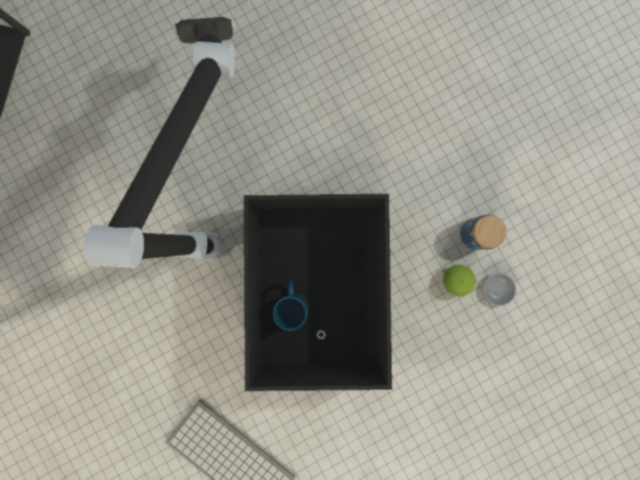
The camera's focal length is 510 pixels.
Operator: Along the viewing direction, how far away is the bowl near (499, 289)?
Robot: Its depth is about 1.25 m.
Operator: Distance of the mug near (290, 310) from the lens?
Robot: The camera is 1.25 m from the mug near (290, 310).
Operator: What's the z-distance of the jar near (483, 232) from the camera?
Robot: 1.15 m.
Operator: So how far away from us is the keyboard near (222, 448) in this picture?
Robot: The depth is 1.23 m.
Operator: Given the spot at (295, 362) and the spot at (130, 206), return the one farther from the camera.
Robot: The spot at (295, 362) is the farther one.
Operator: Estimate how far from the lens the spot at (319, 262) is.
Robot: Somewhere near 1.26 m.
